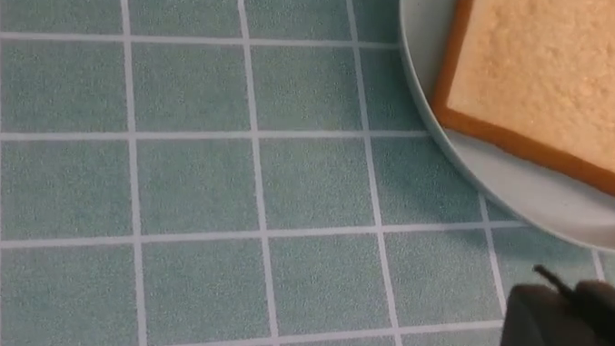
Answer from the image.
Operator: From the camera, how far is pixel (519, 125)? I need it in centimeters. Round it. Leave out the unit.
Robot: 33
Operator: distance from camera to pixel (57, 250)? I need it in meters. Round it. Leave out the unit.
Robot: 0.28
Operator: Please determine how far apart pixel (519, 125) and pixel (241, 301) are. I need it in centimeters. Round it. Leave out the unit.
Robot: 13
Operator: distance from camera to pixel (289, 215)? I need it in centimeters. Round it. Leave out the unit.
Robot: 31
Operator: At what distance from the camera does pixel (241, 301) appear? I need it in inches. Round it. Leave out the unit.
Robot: 12
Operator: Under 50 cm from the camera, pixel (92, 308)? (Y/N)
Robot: Y.
